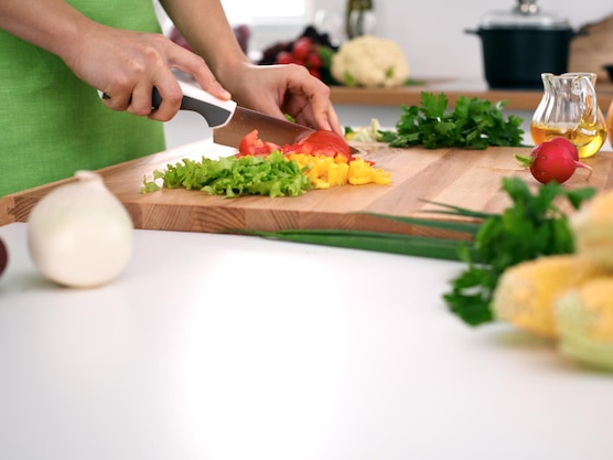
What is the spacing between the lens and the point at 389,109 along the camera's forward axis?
3.15m

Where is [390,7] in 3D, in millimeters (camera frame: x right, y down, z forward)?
(333, -879, 3771)

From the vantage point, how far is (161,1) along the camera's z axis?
6.52ft

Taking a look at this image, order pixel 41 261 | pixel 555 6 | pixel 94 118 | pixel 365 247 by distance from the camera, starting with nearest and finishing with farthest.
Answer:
pixel 41 261, pixel 365 247, pixel 94 118, pixel 555 6

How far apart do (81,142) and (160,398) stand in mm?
1127

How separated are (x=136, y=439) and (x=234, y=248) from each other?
1.68 ft

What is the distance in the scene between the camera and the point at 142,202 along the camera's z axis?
127 cm

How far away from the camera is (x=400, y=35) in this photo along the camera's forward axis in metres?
3.79

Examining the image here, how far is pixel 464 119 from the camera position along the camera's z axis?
1750 millimetres

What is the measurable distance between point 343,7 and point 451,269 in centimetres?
307

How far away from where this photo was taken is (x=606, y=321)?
0.62m

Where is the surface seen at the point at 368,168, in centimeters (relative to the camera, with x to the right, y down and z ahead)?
(9, -9, 138)

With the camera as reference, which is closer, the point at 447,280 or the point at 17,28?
the point at 447,280

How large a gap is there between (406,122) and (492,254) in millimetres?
1027

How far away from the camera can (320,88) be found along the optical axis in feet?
5.80

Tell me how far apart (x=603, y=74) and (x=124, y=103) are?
2.27m

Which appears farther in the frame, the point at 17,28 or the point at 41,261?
the point at 17,28

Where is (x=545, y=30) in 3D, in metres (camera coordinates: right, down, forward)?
(0.73, -0.61, 2.94)

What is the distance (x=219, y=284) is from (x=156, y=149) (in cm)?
108

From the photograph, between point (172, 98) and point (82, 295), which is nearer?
point (82, 295)

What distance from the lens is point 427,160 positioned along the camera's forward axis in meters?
1.61

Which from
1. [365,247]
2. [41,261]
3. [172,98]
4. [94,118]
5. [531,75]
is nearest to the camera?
[41,261]

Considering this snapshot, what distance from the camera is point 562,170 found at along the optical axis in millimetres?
1365
